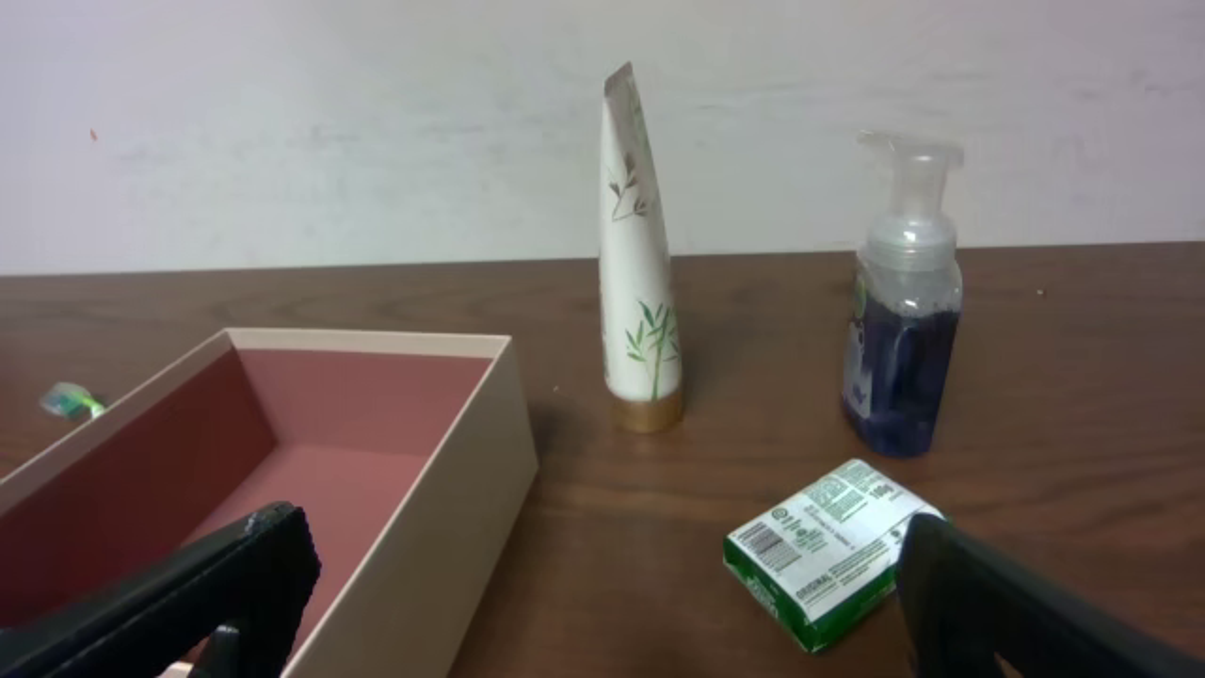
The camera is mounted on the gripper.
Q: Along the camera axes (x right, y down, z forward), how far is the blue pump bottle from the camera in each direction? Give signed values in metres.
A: (0.153, -0.008, 0.302)
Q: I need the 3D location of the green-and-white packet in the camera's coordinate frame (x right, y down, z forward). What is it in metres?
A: (0.099, 0.092, 0.259)
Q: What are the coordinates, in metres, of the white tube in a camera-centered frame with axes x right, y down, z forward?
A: (0.023, -0.038, 0.332)
